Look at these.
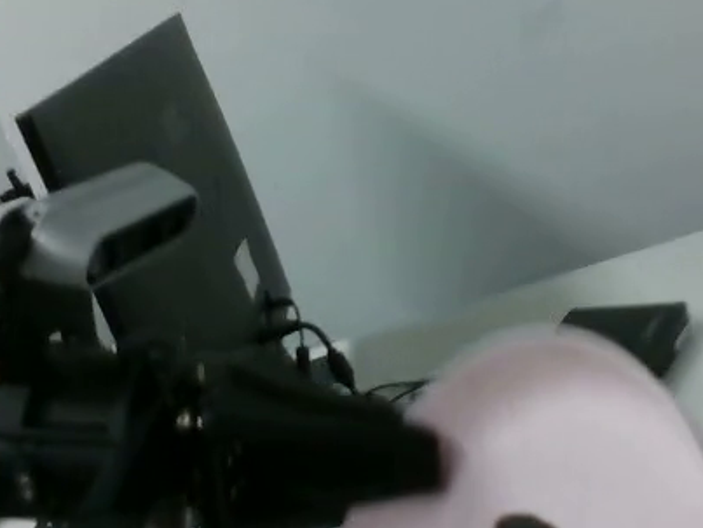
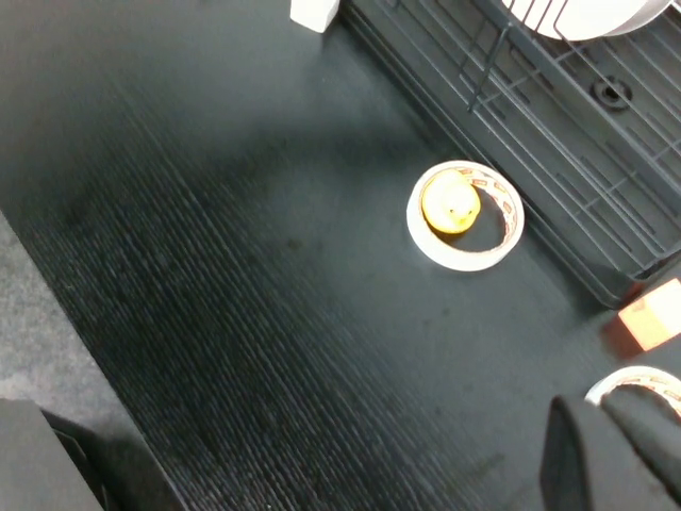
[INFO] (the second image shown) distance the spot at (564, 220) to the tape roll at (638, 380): 13.5 cm
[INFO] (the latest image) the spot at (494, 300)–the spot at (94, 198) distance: 31.8 cm
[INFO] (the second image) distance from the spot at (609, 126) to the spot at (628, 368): 18.1 cm
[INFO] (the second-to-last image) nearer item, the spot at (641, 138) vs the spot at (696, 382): The spot at (696, 382)
